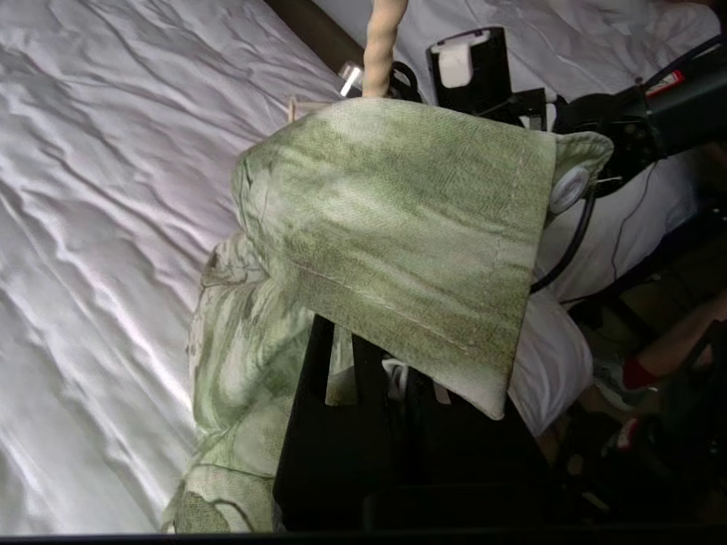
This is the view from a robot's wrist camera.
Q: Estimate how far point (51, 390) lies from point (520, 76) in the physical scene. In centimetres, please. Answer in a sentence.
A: Measured point to point, point (520, 76) and point (51, 390) are 113.7 centimetres apart.
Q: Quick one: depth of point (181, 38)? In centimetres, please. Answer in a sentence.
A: Measured from the camera, point (181, 38) is 70.1 centimetres away.
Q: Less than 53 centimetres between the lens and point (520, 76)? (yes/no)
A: No
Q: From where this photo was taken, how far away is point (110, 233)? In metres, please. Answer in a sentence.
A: From where the picture was taken, point (110, 233) is about 0.492 metres away.
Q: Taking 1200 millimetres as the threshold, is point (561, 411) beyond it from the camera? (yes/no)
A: No
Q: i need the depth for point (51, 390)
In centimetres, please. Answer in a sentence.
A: The distance from the camera to point (51, 390) is 38.8 centimetres.
